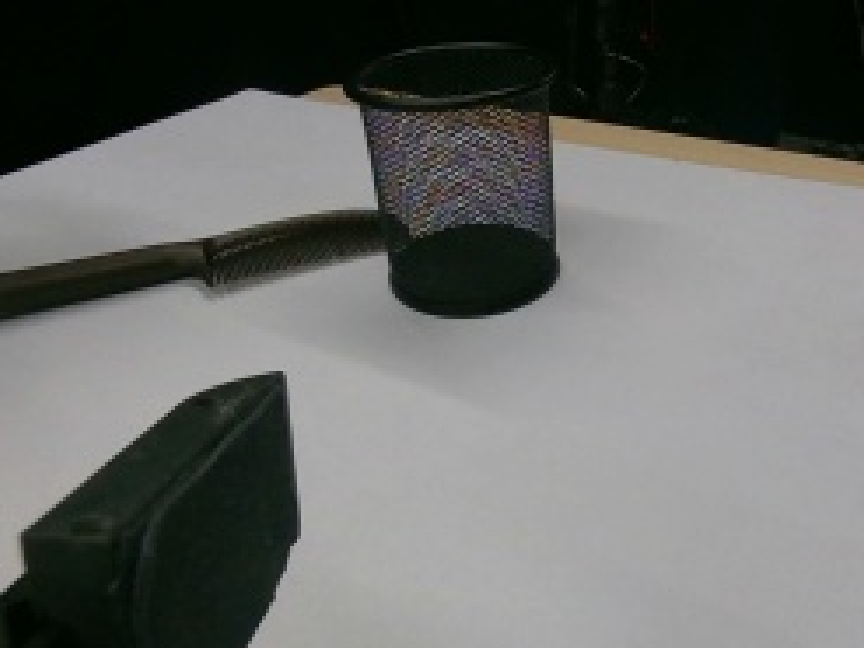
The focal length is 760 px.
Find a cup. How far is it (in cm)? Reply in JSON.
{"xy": [463, 75], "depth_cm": 34.4}
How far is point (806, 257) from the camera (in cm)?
37.0
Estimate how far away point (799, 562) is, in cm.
22.4
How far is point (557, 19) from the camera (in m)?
1.550
